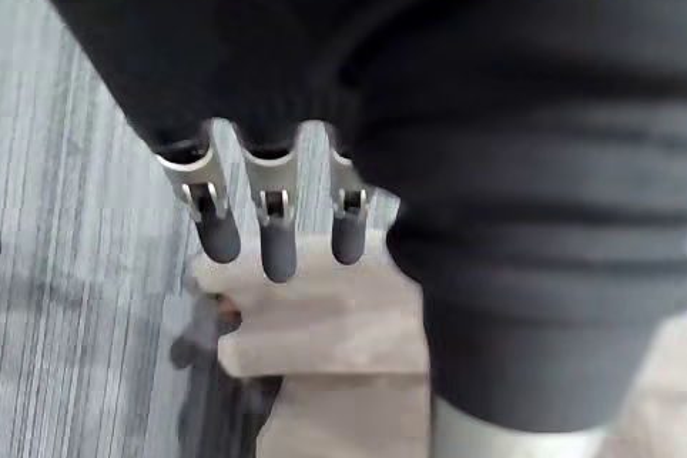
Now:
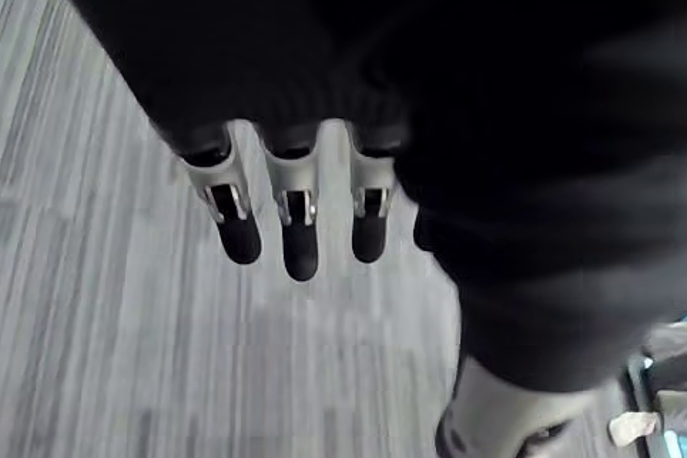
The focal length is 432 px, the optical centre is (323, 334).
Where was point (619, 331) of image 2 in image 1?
on the gripper
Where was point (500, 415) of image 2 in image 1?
on the gripper
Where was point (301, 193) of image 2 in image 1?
on the gripper
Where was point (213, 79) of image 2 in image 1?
on the gripper
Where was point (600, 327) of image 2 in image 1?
on the gripper
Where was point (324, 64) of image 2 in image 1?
on the gripper
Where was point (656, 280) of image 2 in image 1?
on the gripper
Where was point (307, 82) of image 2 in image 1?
on the gripper
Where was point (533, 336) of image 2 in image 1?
on the gripper
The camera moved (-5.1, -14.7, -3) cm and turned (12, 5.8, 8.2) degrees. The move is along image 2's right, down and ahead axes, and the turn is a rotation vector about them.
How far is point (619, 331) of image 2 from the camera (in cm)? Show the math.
Same point in image 1: it moves with the camera, so can't triangulate
Depth ≈ 6.5 cm
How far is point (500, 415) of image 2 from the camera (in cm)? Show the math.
Same point in image 1: it moves with the camera, so can't triangulate
Depth ≈ 8.7 cm
